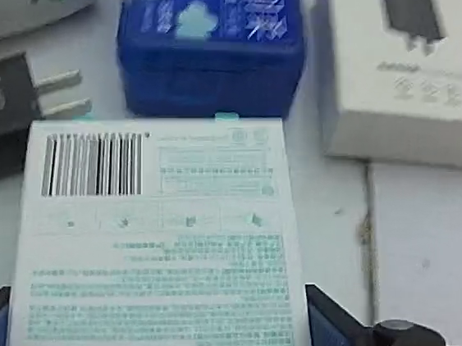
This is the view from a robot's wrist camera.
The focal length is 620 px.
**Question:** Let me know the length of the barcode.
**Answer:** 2.4 cm

